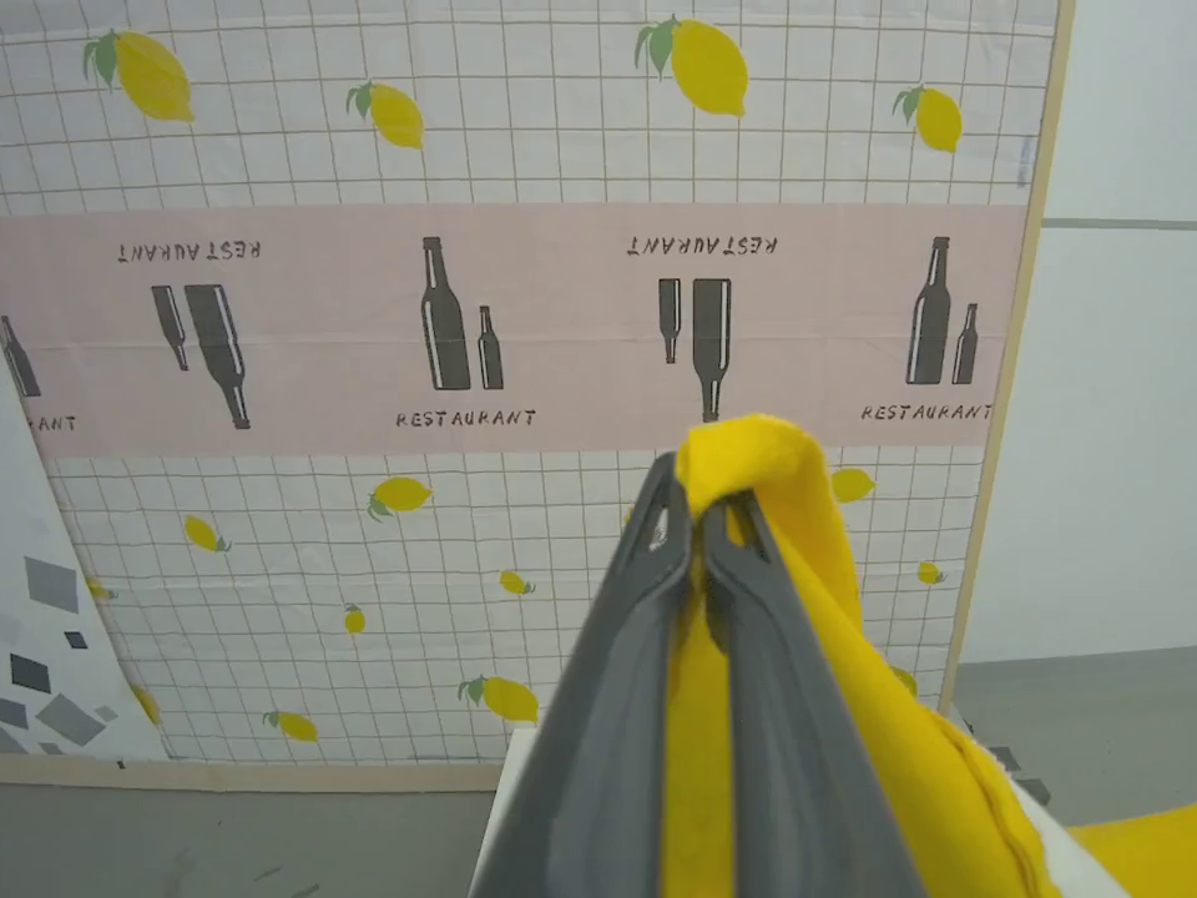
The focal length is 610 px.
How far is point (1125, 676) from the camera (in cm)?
118.7
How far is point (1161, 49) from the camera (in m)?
0.806
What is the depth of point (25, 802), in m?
0.937
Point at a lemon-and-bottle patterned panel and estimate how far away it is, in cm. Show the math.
Position in the image: (480, 313)
Endpoints: (31, 381), (994, 381)
Apparent size = 994 - 31 = 963 px
Actual size ≈ 119.6 cm
Depth = focal length · actual size / apparent size = 610 · 119.6 / 963 = 75.8 cm
